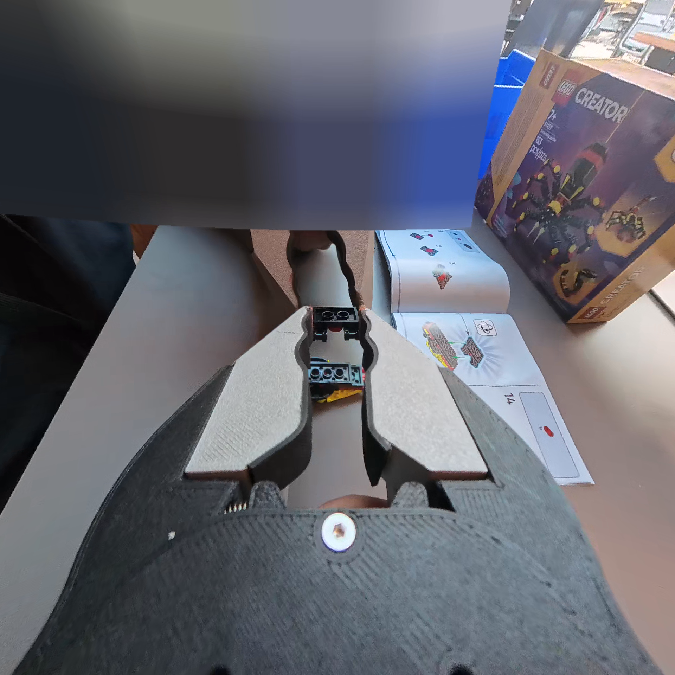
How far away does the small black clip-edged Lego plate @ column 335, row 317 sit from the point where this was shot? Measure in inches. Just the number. 5.8
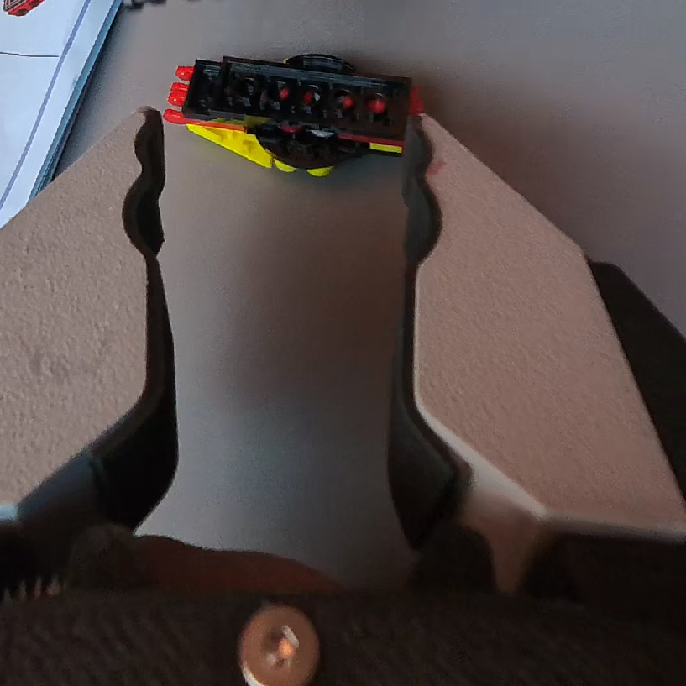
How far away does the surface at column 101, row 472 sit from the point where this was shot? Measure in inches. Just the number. 2.8
